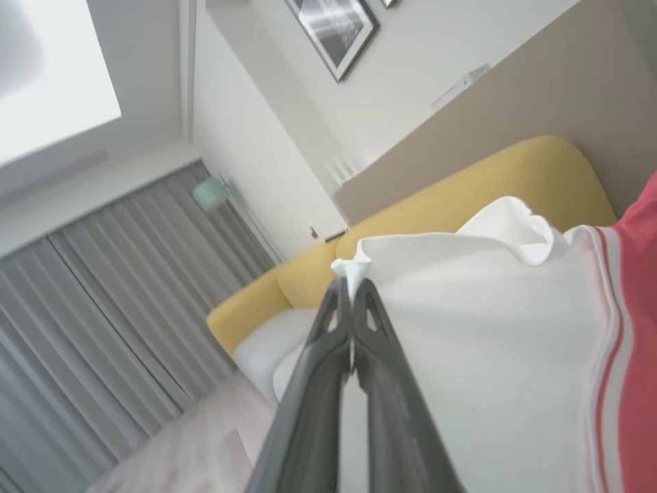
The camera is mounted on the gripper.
depth order point (161,250) vs point (472,179) - farther = point (161,250)
point (452,116) observed depth (meters) = 1.10
range to point (207,24) (meters) = 2.03
viewer distance to point (241,358) (meters) = 2.23
point (135,242) camera distance (meters) = 3.29
